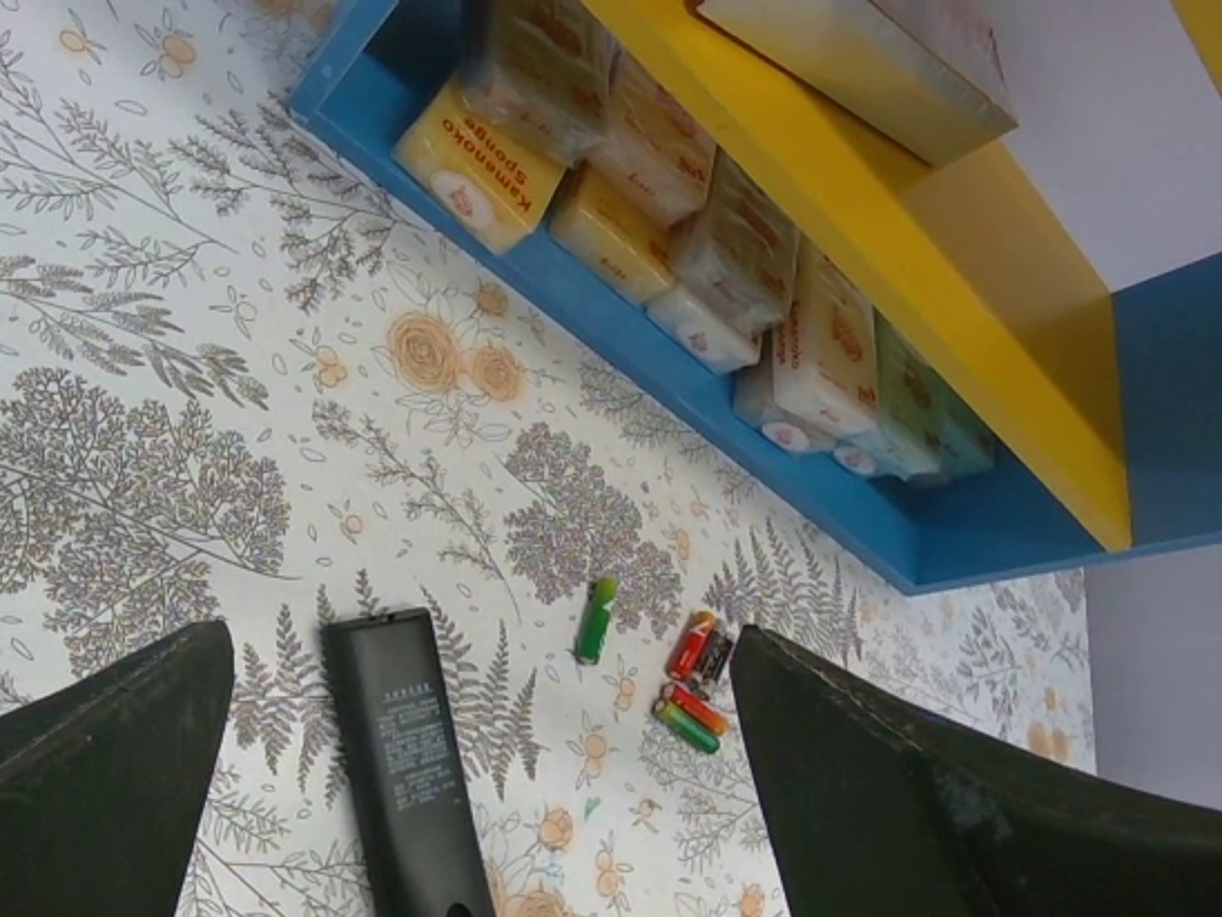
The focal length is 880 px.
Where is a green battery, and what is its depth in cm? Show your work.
Position in the image: (600, 601)
Edges: (584, 664), (608, 576)
Size in the image = √((608 - 584)² + (664 - 576)²) = 91 px
Physical size ≈ 4.6 cm
Depth = focal length · physical size / size in the image = 880 · 4.6 / 91 = 44.5 cm
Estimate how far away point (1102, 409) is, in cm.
52.3
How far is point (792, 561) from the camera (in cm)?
53.9
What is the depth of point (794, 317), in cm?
48.7
